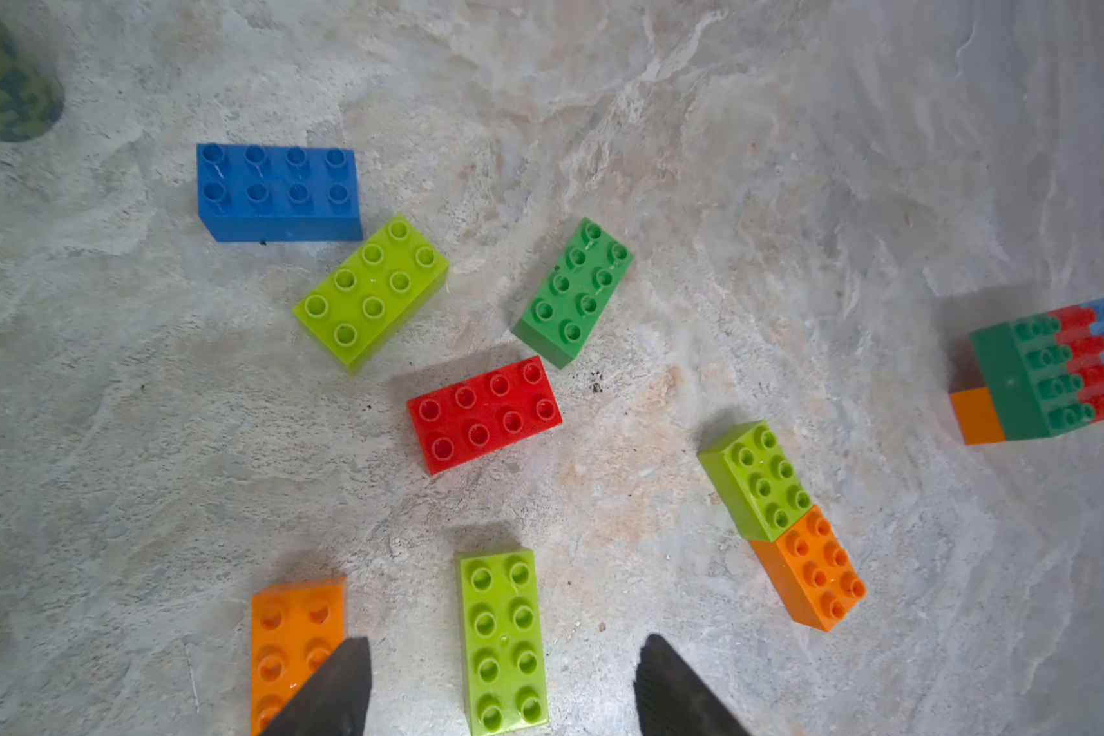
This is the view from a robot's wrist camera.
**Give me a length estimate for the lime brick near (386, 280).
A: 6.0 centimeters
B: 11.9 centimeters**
A

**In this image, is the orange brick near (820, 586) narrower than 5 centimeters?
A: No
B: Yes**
B

